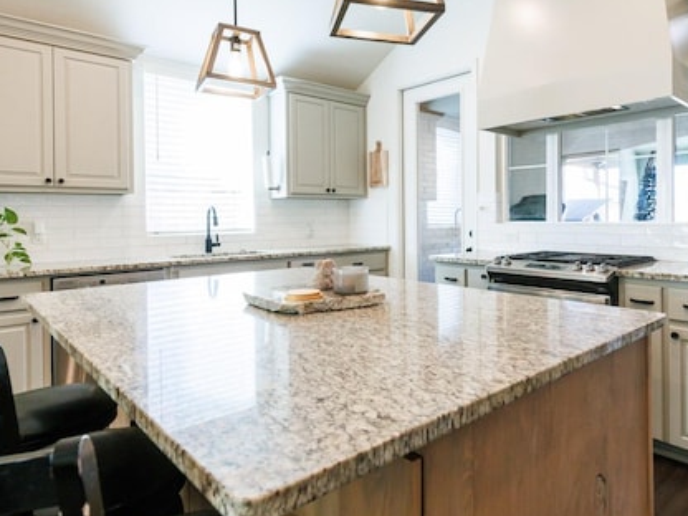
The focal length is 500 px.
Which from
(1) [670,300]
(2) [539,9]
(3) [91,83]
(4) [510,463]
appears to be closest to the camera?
(4) [510,463]

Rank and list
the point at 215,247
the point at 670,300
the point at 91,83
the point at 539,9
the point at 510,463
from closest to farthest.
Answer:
the point at 510,463
the point at 670,300
the point at 539,9
the point at 91,83
the point at 215,247

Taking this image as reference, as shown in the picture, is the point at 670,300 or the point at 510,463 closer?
the point at 510,463

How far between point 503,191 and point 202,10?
2587mm

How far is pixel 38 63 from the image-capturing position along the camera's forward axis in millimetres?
3339

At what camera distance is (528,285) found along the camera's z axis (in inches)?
111

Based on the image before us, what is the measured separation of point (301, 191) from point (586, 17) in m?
2.64

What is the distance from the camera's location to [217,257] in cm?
382

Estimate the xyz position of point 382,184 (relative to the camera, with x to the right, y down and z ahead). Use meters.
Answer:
(0.38, -0.70, 4.70)

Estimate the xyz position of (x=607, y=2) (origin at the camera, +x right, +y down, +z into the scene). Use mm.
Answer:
(1490, -1448, 2582)

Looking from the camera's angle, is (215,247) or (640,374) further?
(215,247)

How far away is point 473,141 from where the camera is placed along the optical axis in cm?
384

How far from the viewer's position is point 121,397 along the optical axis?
2.99 feet

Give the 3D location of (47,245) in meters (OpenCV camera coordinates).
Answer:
(-1.98, -0.10, 3.69)

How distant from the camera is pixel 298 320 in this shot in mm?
1520

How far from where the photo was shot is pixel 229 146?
4.52 metres

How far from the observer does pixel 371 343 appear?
1196mm

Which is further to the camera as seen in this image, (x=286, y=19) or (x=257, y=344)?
(x=286, y=19)

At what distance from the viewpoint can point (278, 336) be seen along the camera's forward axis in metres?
1.31

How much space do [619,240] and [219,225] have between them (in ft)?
10.4

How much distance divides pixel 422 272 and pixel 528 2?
7.65 ft

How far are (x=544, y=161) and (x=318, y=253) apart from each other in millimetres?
1980

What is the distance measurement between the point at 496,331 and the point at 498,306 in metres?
0.36
